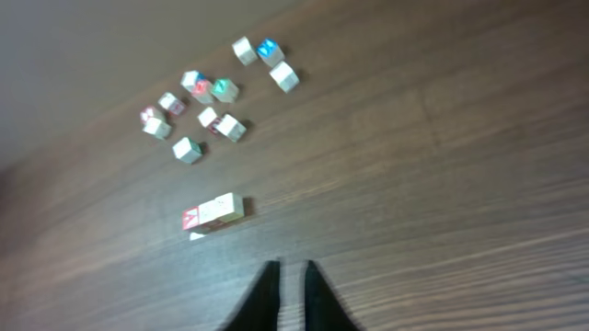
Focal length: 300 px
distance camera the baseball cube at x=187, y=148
50.2 centimetres

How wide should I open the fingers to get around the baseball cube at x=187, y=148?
4.0 centimetres

